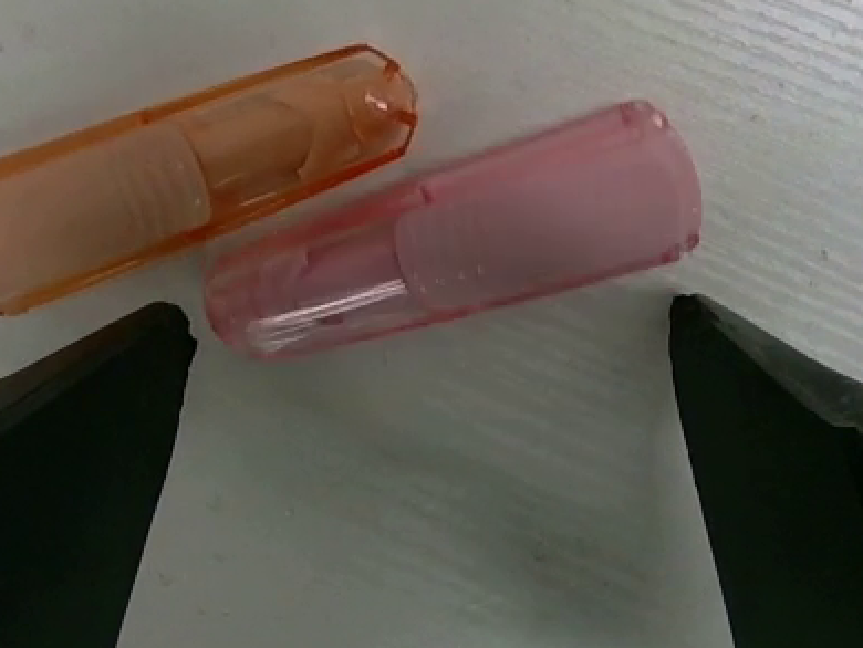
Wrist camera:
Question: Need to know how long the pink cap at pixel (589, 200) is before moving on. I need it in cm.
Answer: Around 8.7 cm

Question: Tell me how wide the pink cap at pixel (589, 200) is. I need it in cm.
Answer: Around 2.6 cm

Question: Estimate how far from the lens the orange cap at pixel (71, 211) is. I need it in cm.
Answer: Around 14.8 cm

